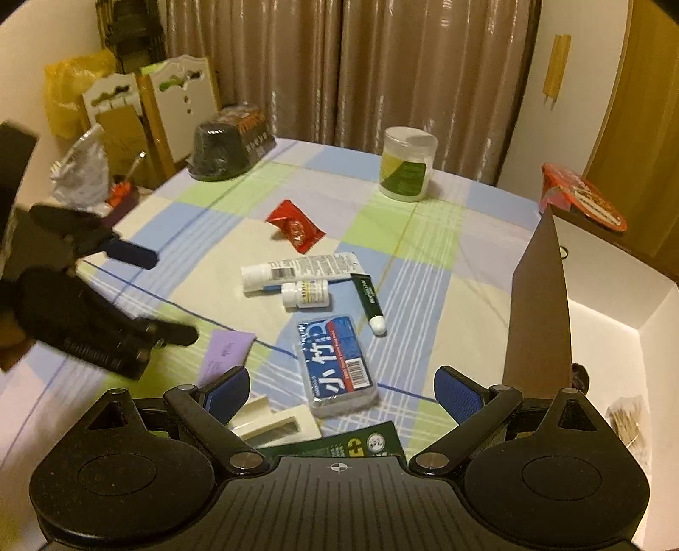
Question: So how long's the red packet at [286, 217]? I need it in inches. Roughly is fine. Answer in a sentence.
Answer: It comes to about 3 inches.

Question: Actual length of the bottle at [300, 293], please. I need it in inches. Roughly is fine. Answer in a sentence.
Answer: I'd say 2 inches.

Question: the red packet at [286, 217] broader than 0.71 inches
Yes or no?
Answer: Yes.

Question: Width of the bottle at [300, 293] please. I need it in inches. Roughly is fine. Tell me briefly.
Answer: 1 inch, roughly.

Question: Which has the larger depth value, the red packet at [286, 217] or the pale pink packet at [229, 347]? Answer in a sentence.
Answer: That's the red packet.

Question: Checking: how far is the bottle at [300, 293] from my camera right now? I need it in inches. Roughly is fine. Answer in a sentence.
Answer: The depth is 12 inches.

